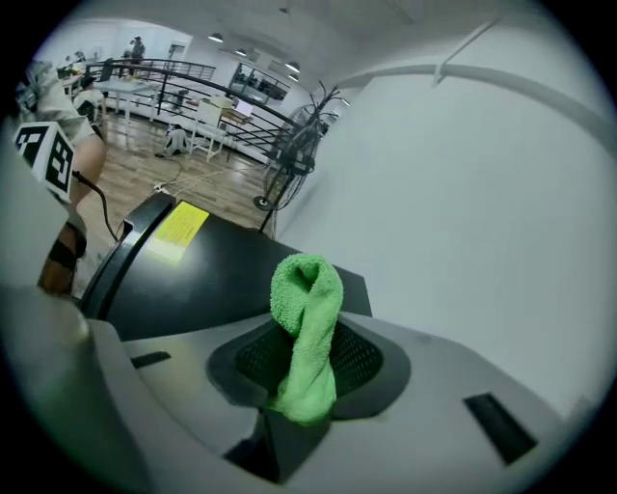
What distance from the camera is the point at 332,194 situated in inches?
38.64

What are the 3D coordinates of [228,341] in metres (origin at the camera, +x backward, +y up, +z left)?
(-0.058, -0.048, 0.040)

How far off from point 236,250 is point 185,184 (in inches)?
83.10

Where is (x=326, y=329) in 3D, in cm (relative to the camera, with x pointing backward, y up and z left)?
(-7.7, -5.1, -0.9)

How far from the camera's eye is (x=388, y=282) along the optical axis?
1.513ft

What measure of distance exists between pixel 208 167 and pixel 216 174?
192 millimetres

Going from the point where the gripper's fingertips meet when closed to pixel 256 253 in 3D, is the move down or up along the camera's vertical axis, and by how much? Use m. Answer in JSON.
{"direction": "up", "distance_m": 0.040}

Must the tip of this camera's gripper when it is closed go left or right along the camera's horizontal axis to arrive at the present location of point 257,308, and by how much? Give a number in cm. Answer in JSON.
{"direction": "left", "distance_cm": 4.6}

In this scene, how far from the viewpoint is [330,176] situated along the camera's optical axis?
3.584 feet

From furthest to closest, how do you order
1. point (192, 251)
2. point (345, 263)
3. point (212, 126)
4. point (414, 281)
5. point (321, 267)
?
point (212, 126) > point (345, 263) > point (414, 281) > point (192, 251) > point (321, 267)

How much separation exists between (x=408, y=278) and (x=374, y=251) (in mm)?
176

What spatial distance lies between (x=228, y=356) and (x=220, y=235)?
0.139m

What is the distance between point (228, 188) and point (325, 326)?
2292 mm

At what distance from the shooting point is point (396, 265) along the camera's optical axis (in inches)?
18.08

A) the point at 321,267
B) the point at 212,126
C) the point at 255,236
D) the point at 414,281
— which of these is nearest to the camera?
the point at 321,267

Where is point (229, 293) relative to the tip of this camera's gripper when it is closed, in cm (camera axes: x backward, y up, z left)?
(-2.3, 0.2, 7.2)

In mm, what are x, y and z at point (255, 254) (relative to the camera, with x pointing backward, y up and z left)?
(-169, -14, 65)

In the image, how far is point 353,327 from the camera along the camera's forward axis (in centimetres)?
7.7

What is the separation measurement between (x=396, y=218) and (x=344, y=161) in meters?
0.692

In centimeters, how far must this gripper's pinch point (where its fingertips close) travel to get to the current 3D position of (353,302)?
14.8

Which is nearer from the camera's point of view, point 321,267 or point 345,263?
point 321,267

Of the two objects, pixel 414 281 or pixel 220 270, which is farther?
pixel 414 281

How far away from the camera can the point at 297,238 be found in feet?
4.039

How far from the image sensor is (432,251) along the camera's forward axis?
372 millimetres

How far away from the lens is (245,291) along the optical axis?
5.50 inches

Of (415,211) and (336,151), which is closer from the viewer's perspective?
(415,211)

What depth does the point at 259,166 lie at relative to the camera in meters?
2.605
